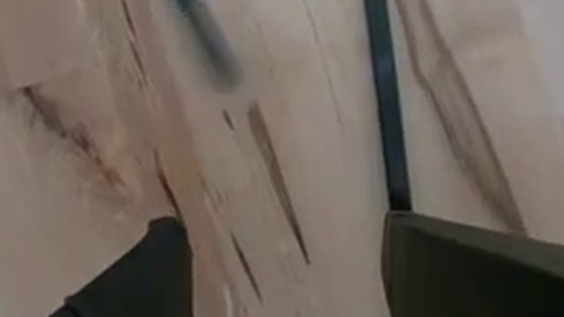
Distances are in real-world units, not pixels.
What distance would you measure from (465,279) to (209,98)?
7.8 cm

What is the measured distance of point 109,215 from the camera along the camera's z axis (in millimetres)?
152

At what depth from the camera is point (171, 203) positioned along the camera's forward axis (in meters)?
0.151

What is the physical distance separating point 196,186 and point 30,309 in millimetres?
48

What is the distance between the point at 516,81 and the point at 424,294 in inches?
2.61

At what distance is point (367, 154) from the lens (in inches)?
5.86

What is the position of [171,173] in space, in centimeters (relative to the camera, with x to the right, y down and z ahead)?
(-2.5, 0.3, 15.1)

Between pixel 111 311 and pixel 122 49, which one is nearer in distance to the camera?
pixel 111 311

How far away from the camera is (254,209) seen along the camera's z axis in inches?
5.93

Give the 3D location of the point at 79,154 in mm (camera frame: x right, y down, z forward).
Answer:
(-45, -1, 151)

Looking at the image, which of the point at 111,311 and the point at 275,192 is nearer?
the point at 111,311

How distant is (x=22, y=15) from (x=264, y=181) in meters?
0.066

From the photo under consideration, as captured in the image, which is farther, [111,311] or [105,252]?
[105,252]

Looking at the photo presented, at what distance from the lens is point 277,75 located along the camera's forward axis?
0.487 ft

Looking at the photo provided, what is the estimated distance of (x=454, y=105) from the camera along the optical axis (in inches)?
5.81

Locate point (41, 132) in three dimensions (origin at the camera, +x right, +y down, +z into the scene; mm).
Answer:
(-54, -6, 151)

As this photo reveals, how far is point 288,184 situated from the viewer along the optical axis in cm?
15.0

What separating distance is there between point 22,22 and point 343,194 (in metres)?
0.081

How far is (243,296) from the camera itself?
152 mm

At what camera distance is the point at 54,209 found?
0.152 metres
